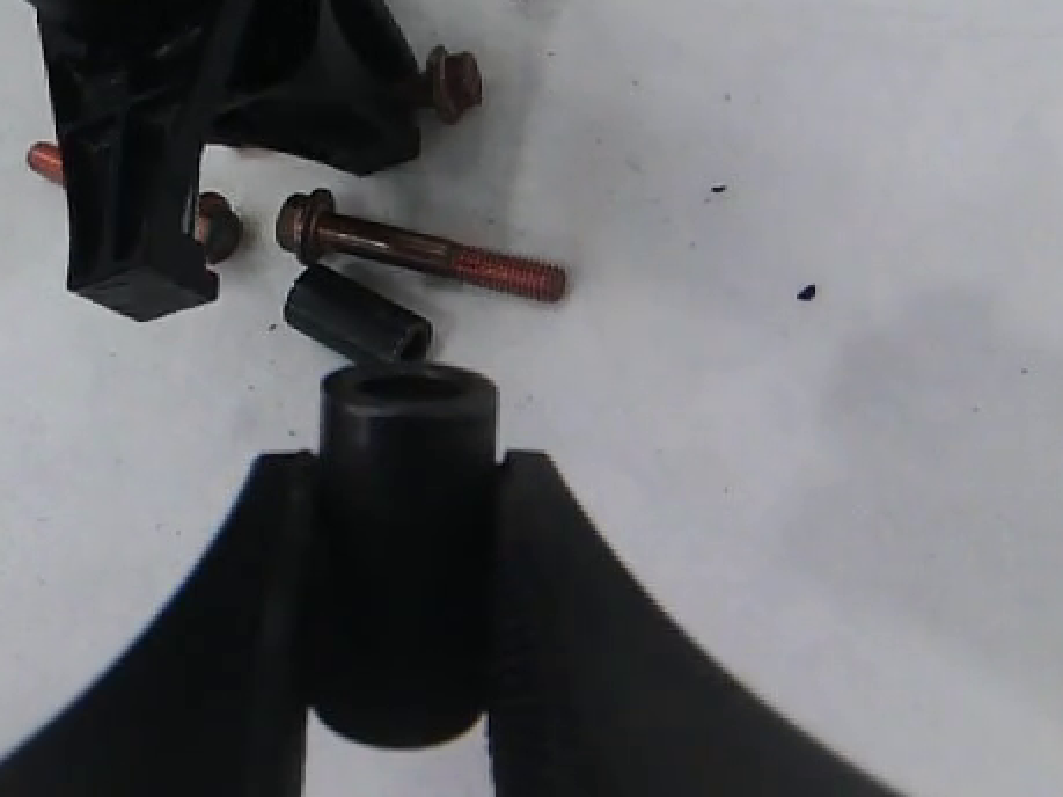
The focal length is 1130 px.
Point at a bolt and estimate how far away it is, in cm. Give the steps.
Location: (313, 230)
Edges: (279, 221), (561, 267)
Size in the image = sqrt((561 - 279)**2 + (267 - 221)**2) = 286 px
Physical size ~ 7.2 cm
Distance = focal length * physical size / size in the image = 1130 * 7.2 / 286 = 28.4 cm
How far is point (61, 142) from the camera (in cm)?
21.2
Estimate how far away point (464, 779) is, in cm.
24.9
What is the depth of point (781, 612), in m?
0.241
